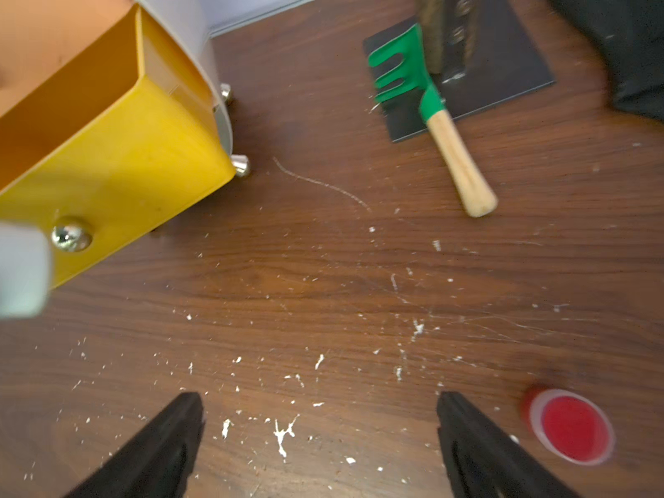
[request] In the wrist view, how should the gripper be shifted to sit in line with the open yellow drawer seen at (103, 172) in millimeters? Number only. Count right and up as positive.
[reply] -125, 52
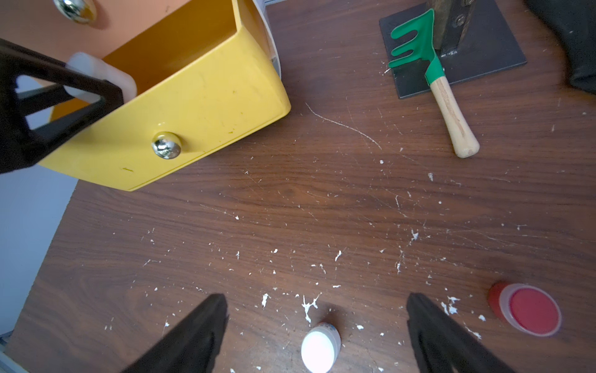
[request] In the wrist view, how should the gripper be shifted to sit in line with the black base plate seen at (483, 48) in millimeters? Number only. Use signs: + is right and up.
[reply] 227, 118
